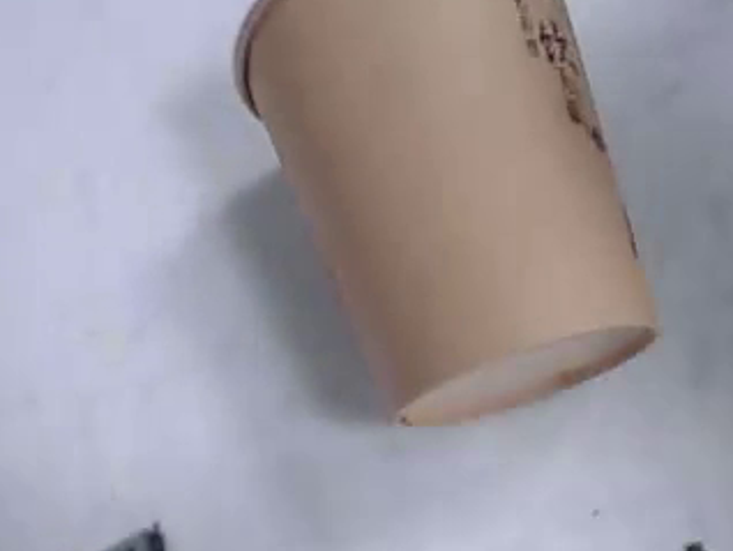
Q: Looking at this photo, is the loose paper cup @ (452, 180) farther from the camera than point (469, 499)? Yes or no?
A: no
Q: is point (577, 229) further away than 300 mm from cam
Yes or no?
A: no
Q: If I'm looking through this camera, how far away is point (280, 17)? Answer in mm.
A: The depth is 185 mm.
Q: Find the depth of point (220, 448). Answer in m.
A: Close to 0.217 m.
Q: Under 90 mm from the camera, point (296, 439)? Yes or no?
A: no
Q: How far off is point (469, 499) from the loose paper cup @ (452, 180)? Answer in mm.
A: Around 70 mm.
